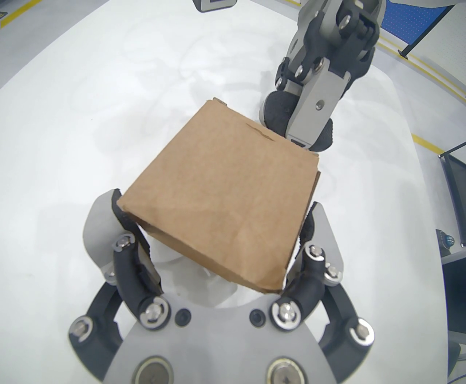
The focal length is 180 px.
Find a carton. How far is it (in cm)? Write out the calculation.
Position in the image: (225, 189)
Edge pixels: (159, 154), (298, 232)
Size in the image = sqrt((298 - 159)^2 + (232 - 154)^2) = 159 px
Real size: about 8.5 cm
Distance from the camera = focal length * real size / size in the image = 180 * 8.5 / 159 = 9.6 cm
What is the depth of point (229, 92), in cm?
23.0
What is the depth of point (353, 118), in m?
0.283
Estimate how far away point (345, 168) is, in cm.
23.3
